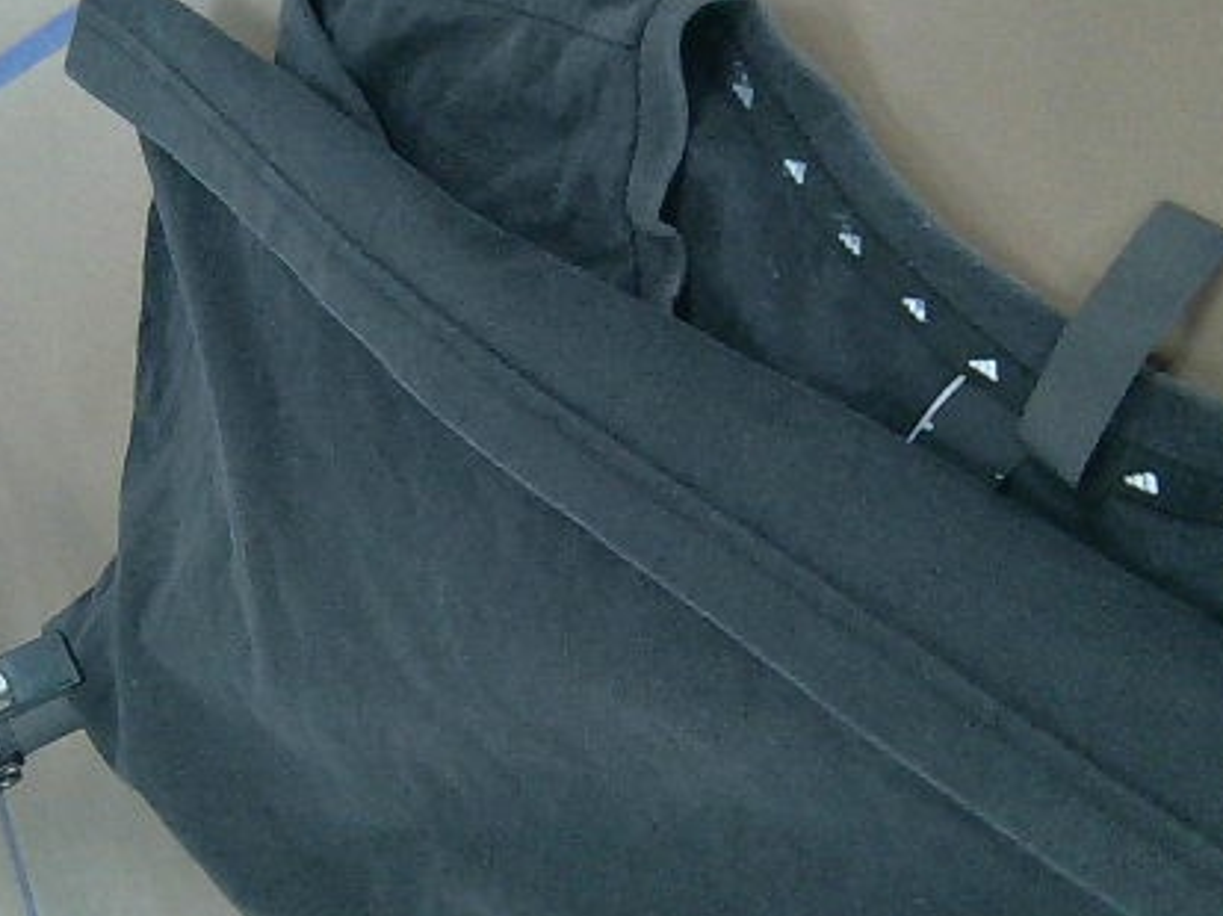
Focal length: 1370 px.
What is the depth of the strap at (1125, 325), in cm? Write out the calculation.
Physical size ≈ 5.2 cm
Edges: (1039, 456), (1199, 215)
Size in pixels = sqrt((1199 - 1039)^2 + (456 - 215)^2) = 289 px
Depth = focal length * physical size / size in pixels = 1370 * 5.2 / 289 = 24.7 cm
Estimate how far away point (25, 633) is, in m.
0.621
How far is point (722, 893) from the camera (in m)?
0.363
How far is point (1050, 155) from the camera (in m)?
0.260
